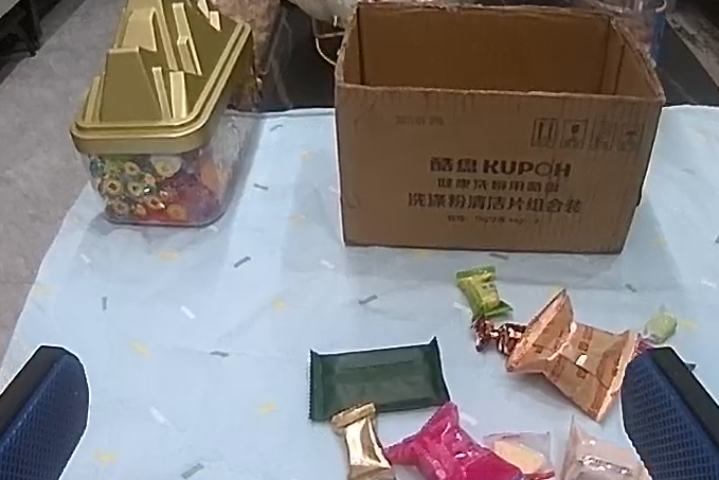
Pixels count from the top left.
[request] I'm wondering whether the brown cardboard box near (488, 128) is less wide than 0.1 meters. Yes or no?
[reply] No.
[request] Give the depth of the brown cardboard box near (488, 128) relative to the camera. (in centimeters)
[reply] Seen from the camera, the brown cardboard box near (488, 128) lies at a depth of 43.9 centimeters.
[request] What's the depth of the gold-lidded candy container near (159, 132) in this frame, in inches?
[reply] The depth of the gold-lidded candy container near (159, 132) is 19.5 inches.
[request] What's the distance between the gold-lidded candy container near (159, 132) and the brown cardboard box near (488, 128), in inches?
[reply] A string stretched from the gold-lidded candy container near (159, 132) to the brown cardboard box near (488, 128) would measure 9.9 inches.
